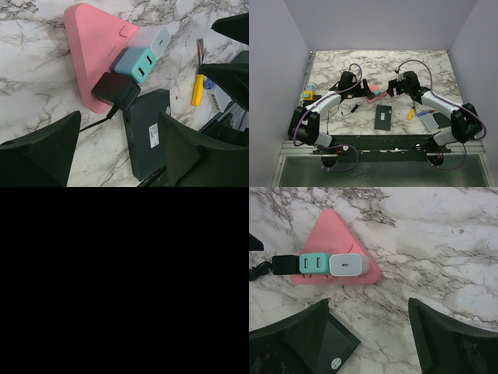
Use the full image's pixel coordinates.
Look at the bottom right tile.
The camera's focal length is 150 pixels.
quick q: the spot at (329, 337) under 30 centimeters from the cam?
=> Yes.
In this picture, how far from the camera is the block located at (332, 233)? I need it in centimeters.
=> Somewhere near 23.6 centimeters.
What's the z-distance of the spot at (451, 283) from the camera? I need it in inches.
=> The spot at (451, 283) sits about 9.2 inches away.
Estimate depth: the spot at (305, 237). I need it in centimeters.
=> Looks like 29.7 centimeters.
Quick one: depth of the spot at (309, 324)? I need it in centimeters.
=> Estimated at 10.4 centimeters.
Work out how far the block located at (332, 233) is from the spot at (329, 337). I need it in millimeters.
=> roughly 160 millimeters
